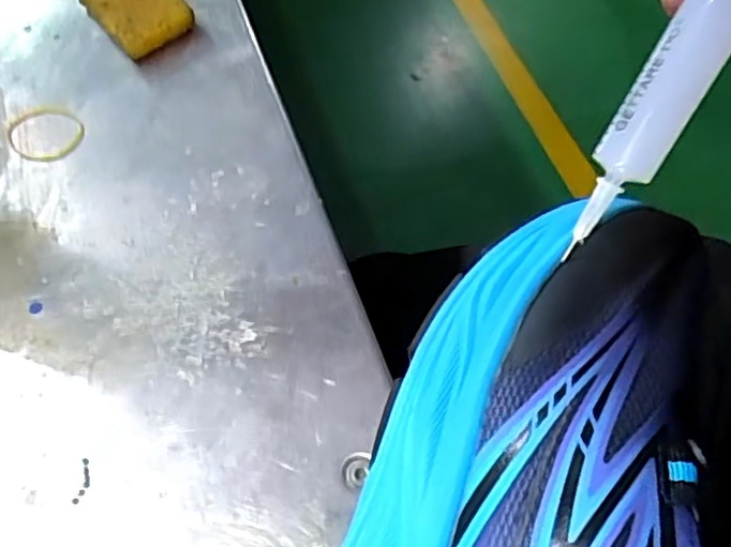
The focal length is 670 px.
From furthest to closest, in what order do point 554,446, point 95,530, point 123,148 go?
point 123,148
point 95,530
point 554,446

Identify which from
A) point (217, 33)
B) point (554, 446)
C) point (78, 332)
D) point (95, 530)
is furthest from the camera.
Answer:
point (217, 33)

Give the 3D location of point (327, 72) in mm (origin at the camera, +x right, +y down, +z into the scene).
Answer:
(-72, -374, 1250)

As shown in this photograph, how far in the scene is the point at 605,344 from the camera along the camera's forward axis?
0.590 ft

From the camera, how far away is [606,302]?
18.8 cm

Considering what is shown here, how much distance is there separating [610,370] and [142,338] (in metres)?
0.192

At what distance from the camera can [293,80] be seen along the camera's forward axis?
1193mm

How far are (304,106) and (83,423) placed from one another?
98.3 cm

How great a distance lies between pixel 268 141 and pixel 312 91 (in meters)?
0.894

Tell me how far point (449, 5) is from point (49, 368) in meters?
1.314

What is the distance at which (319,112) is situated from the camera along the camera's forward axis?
1.186 metres

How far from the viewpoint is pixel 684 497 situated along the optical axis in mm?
157

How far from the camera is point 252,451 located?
0.260m

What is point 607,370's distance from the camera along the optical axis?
0.176m

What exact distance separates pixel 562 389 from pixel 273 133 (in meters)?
0.212

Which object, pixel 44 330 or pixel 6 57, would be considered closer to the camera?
pixel 44 330

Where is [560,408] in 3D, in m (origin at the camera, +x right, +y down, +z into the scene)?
(0.049, 0.034, 0.173)

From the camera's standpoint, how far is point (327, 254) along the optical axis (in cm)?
30.4

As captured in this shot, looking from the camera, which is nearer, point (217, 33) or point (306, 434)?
point (306, 434)

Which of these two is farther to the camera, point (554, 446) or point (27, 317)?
point (27, 317)

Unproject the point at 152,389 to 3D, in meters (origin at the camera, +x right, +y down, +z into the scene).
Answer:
(-0.088, 0.048, 0.272)

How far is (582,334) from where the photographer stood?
0.601ft

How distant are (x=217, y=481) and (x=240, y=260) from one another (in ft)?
0.320
